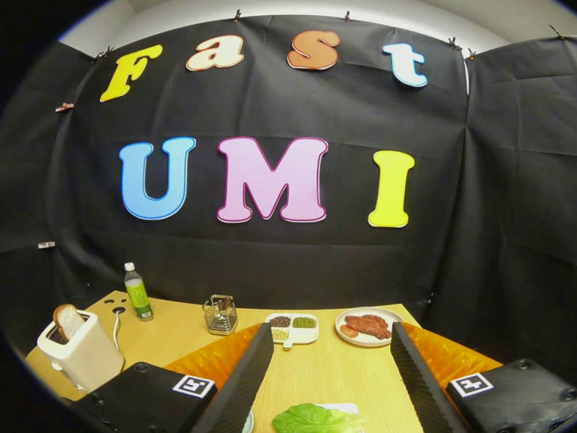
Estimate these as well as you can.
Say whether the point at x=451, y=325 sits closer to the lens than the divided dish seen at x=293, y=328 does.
No.

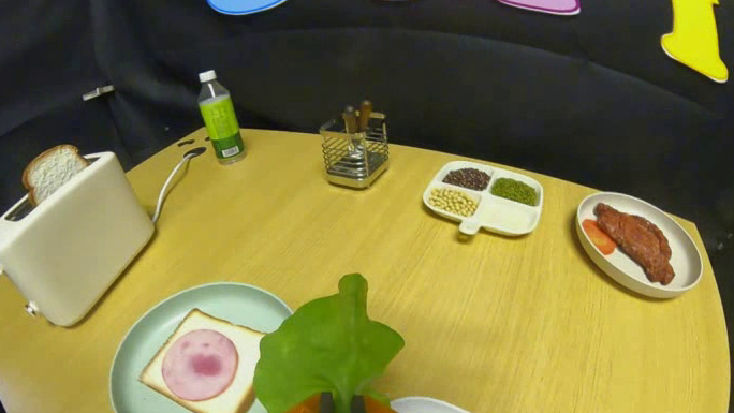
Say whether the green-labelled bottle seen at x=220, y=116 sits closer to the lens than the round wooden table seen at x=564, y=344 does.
No.

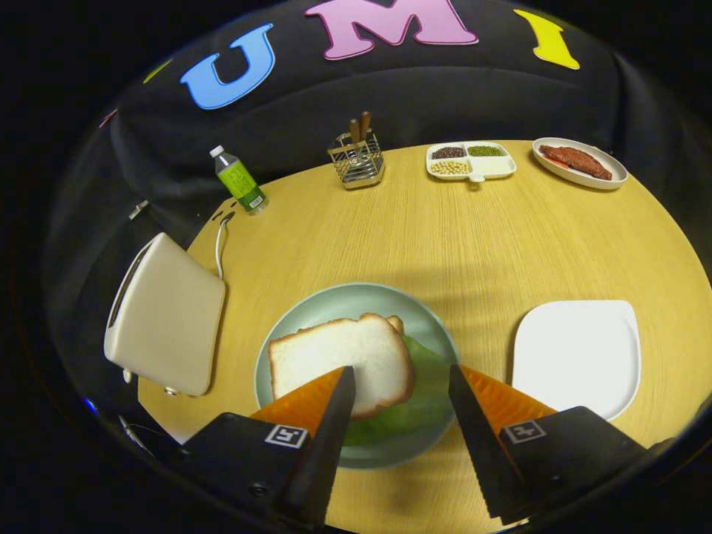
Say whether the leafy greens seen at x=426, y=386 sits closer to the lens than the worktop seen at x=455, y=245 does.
Yes.

